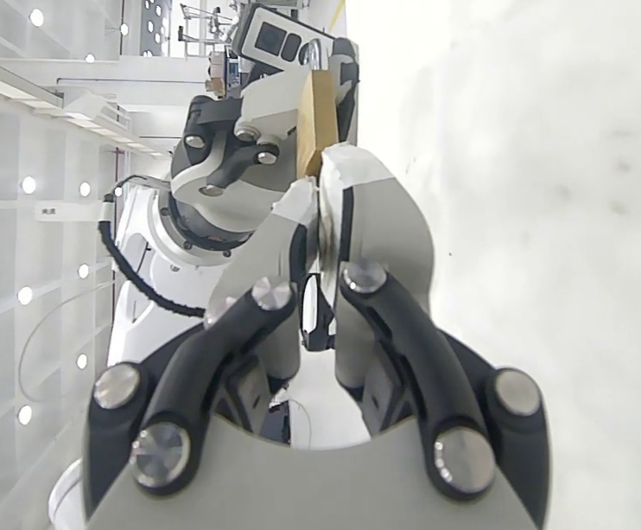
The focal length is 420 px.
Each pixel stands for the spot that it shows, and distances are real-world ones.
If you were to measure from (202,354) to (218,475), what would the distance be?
2.0 cm

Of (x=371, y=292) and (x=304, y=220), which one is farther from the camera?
(x=304, y=220)

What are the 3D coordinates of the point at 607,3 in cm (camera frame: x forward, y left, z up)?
(15.1, -11.7, 10.3)

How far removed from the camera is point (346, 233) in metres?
0.100

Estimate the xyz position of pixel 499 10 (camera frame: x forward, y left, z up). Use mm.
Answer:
(219, -105, 144)

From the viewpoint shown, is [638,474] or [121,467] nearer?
[121,467]

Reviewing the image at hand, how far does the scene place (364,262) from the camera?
0.091m

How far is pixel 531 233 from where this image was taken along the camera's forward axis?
8.79 inches

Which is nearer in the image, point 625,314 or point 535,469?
point 535,469

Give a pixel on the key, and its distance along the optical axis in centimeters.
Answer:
(328, 240), 11.1 centimeters

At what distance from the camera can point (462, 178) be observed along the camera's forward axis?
0.949ft

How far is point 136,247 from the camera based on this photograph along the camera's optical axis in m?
0.282

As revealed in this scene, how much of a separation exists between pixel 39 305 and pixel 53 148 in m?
1.914

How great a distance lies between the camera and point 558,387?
22.0 cm

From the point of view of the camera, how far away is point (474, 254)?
0.285 m

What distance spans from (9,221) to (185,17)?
3.592 meters

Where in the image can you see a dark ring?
[307,312]

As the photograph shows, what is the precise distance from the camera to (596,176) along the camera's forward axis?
175mm
